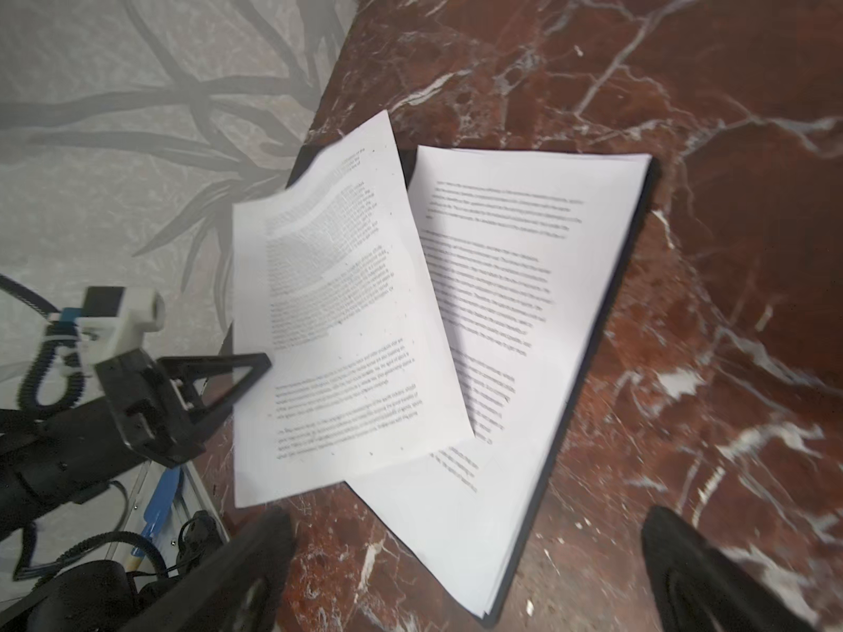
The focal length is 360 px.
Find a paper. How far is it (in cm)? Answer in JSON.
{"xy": [355, 404], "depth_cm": 32.2}
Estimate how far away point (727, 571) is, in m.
0.068
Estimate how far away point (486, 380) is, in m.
0.267
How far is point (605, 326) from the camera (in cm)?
23.2
